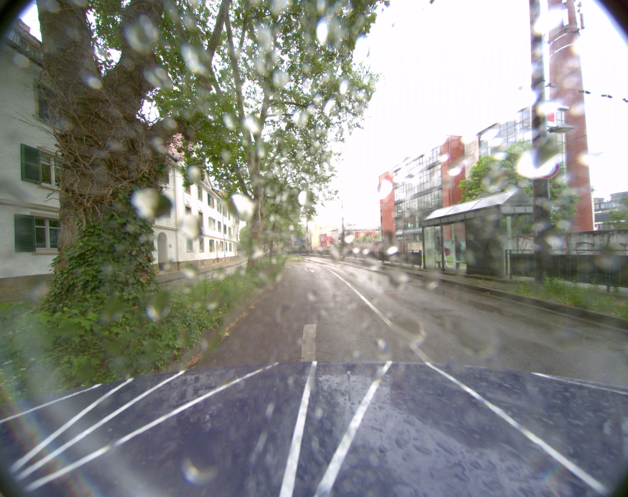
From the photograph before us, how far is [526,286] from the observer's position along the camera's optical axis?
269 inches

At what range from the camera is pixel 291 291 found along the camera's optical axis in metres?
8.82

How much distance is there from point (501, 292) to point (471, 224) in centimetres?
318

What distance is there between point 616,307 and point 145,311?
9.18m

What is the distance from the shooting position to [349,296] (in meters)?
7.56

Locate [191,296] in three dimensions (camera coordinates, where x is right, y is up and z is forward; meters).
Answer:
(-3.55, -1.29, 6.30)

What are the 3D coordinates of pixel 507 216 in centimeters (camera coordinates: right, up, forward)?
(660, 118, 756)

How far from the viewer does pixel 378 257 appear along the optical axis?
59.6ft

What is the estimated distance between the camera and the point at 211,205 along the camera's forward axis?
3011 cm

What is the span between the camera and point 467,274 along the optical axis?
907 centimetres

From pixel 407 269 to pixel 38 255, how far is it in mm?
17791

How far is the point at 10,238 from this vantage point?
341 inches

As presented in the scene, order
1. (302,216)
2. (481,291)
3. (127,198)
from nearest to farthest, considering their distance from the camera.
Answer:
(127,198), (481,291), (302,216)

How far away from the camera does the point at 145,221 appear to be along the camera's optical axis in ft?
11.6

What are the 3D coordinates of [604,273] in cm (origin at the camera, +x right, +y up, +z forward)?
(690, -54, 526)

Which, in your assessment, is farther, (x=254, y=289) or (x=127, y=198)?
(x=254, y=289)

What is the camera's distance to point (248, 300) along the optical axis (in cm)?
661

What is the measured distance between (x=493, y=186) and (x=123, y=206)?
103 feet

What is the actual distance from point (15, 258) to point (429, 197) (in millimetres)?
43386

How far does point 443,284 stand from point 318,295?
5.16 metres

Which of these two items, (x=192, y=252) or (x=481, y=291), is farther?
(x=192, y=252)

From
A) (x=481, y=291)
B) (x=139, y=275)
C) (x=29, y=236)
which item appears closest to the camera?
(x=139, y=275)
